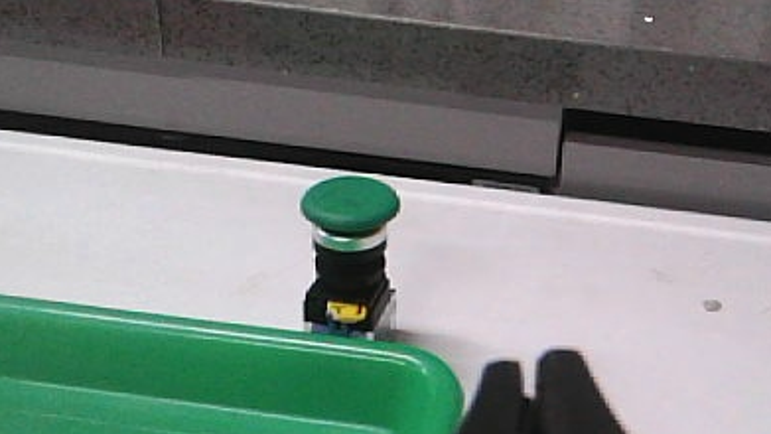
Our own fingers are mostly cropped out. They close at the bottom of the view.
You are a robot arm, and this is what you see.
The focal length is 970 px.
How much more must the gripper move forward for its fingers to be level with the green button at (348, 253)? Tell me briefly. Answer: About 243 millimetres, forward only.
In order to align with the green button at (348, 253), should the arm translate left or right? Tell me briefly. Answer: Should be left.
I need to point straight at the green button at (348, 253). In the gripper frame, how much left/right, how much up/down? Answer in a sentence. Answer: Go 73 millimetres to the left and 94 millimetres down.
